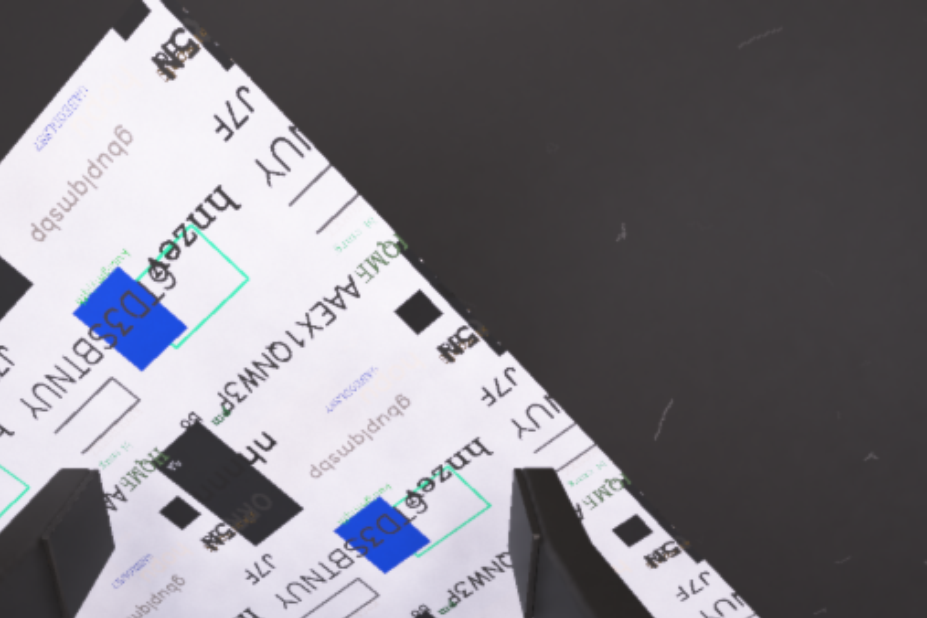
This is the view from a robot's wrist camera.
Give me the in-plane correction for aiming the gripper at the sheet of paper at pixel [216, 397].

3.0cm to the left and 1.0cm up

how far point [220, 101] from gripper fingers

Roughly 9.7cm

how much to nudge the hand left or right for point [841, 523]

15.6cm to the right

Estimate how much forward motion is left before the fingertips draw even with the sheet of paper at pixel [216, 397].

Roughly 3.6cm

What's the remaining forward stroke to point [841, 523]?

Roughly 3.5cm

